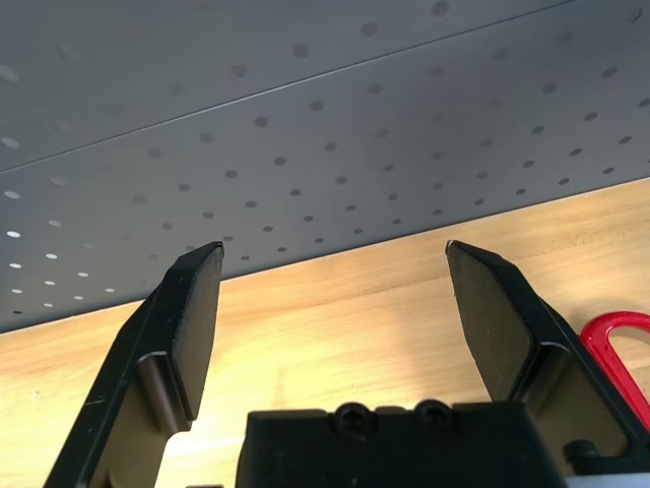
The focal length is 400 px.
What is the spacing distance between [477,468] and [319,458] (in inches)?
0.86

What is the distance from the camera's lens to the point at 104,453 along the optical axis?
6.1cm

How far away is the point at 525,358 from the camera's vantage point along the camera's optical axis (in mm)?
84

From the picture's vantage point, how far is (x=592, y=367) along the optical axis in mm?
75

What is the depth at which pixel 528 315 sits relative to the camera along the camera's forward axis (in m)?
0.087

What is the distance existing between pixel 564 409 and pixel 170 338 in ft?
0.266

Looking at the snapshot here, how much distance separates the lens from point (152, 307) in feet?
0.295

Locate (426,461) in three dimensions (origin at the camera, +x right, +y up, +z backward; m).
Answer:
(0.014, -0.030, -0.055)

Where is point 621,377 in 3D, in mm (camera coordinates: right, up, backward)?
(133, -59, -178)

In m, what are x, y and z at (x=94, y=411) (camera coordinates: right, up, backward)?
(-0.038, -0.028, -0.067)

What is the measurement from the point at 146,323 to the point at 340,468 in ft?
0.171

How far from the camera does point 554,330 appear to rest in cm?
8.3

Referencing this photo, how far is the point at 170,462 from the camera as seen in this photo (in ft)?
0.773

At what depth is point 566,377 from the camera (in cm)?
7.9

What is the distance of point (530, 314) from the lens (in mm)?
88
